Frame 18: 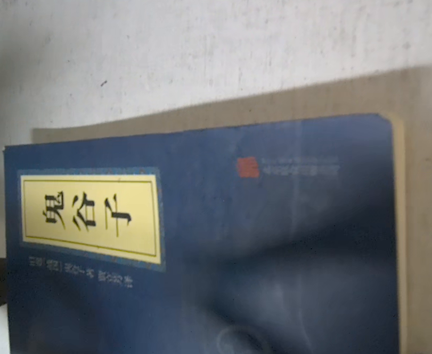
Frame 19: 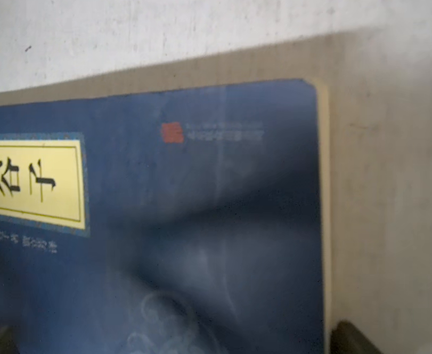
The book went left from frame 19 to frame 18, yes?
no
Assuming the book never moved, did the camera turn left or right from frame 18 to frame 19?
right
